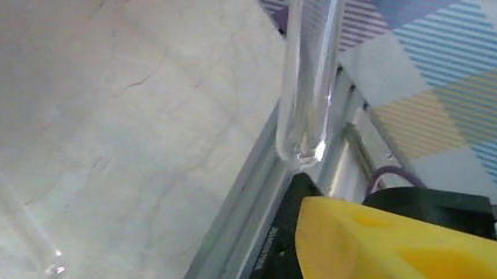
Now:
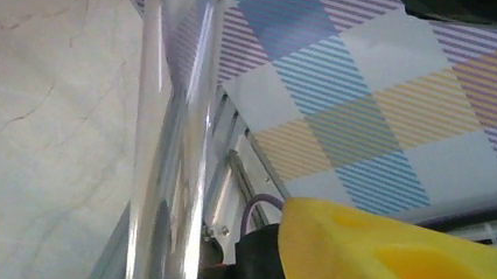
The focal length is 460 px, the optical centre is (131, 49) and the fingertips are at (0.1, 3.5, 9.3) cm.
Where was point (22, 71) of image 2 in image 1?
[137, 41]
